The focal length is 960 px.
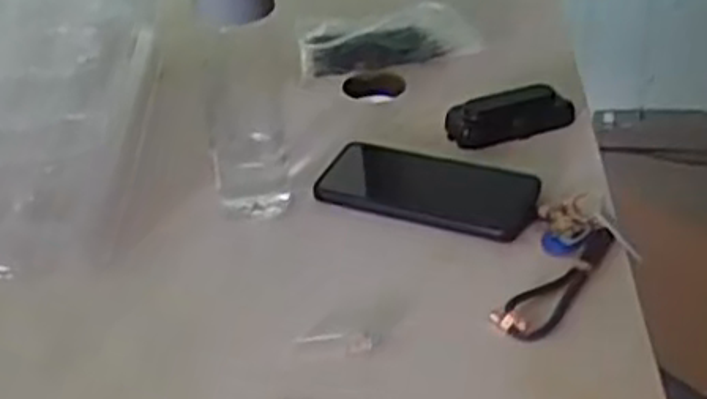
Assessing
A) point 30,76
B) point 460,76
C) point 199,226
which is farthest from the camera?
point 460,76

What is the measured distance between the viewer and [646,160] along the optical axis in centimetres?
240.7

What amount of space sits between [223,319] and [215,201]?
4.22 inches

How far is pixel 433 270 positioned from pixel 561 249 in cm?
9.5

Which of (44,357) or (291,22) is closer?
(44,357)

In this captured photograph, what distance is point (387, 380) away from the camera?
1.979 feet

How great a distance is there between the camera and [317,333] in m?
0.628

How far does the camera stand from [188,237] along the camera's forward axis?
28.78 inches

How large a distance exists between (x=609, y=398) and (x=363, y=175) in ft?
0.939

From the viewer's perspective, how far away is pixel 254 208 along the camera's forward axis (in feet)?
2.500

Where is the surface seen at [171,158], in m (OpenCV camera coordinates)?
(-0.138, -0.031, 0.724)

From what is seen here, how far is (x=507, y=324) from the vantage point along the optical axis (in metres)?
0.630

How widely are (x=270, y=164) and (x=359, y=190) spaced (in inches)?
2.90

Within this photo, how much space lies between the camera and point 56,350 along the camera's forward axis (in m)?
0.620

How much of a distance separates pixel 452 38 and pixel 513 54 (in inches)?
2.64

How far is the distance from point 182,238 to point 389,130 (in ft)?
0.772

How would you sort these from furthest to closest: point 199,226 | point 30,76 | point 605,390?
point 199,226
point 30,76
point 605,390

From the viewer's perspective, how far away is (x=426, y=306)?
0.666 meters

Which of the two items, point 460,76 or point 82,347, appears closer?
point 82,347

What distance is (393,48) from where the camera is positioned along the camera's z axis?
3.298 feet

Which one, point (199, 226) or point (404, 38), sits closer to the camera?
point (199, 226)

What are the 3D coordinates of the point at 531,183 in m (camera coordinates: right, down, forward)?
(0.143, -0.013, 0.772)

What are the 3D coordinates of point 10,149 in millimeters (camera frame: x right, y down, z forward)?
(-242, -36, 674)
